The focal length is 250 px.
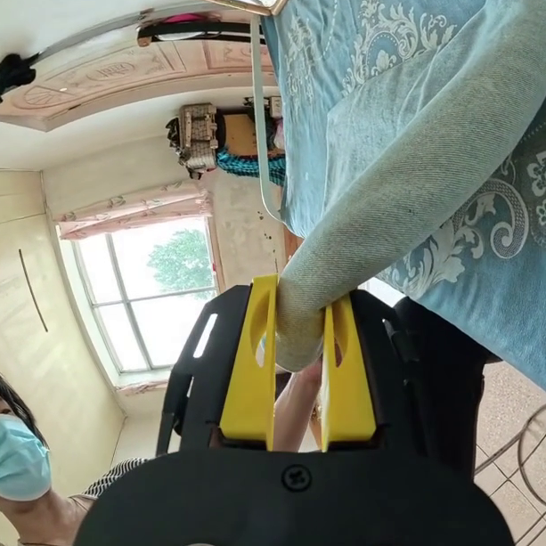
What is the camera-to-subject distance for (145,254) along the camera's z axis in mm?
3365

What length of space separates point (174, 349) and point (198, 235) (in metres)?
1.977

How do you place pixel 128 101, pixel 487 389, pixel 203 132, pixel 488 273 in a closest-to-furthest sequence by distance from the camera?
1. pixel 488 273
2. pixel 487 389
3. pixel 128 101
4. pixel 203 132

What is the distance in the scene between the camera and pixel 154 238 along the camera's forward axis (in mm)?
3288

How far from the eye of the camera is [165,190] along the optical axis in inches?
113.01

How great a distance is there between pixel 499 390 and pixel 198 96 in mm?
2668

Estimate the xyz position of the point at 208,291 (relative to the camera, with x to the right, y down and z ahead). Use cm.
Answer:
(-95.1, 26.7, 365.2)

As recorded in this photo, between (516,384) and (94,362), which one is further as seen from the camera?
(94,362)

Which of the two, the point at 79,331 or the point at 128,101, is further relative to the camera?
the point at 79,331

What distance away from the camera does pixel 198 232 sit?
3.337 m

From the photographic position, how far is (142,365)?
400.4cm

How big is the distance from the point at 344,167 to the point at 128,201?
3.204m

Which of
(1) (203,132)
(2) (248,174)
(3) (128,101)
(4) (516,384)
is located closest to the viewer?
(4) (516,384)

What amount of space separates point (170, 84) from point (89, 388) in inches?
164.29

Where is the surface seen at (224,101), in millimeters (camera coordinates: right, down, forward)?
(-475, -1555, 1978)

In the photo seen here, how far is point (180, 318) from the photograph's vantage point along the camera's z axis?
378.5 centimetres

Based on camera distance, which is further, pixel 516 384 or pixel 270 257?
pixel 270 257

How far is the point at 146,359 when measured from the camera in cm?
393.9

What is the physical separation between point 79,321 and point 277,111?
399.5cm

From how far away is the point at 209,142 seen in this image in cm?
203.2

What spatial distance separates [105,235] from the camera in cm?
319.1

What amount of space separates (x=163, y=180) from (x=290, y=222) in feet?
8.451

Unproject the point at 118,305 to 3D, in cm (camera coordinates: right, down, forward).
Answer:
(-248.6, 48.8, 359.7)
